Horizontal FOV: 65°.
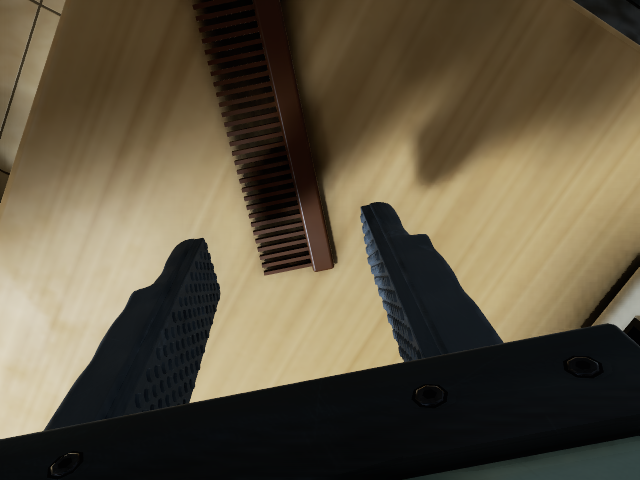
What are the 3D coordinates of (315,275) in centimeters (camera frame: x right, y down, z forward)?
(-0.2, 1.6, 23.1)

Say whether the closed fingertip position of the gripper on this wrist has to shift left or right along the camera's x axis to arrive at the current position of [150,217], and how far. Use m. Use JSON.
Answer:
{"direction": "left", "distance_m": 0.062}

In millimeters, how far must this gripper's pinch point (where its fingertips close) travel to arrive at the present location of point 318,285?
52

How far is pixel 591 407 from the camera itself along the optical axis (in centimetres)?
6.0

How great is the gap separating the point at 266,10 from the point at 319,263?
0.346 ft

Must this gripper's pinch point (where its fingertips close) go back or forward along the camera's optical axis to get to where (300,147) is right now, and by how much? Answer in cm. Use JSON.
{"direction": "forward", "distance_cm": 2.0}

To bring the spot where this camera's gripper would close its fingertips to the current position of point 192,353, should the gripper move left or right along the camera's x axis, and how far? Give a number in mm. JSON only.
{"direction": "left", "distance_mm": 24}

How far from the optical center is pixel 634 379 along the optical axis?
6.3 cm

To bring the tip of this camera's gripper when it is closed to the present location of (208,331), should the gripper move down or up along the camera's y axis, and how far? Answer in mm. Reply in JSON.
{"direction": "down", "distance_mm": 25}

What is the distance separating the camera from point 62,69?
193mm

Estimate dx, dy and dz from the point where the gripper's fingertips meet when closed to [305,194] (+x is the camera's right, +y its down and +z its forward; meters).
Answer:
(0.005, -0.023, 0.027)

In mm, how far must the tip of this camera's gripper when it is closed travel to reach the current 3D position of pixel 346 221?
45

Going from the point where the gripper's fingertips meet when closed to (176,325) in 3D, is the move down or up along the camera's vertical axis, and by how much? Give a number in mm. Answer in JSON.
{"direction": "down", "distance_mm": 19}

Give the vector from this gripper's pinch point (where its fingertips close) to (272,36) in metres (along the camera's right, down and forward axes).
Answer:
(-0.006, -0.081, 0.004)

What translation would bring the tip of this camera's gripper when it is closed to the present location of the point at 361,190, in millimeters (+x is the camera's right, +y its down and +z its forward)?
(30, -26, 32)

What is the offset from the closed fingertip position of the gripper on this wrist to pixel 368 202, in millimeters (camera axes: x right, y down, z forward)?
(33, -21, 34)

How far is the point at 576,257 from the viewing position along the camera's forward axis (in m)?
0.235

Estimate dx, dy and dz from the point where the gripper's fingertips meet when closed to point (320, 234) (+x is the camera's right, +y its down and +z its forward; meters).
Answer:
(0.012, -0.006, 0.034)
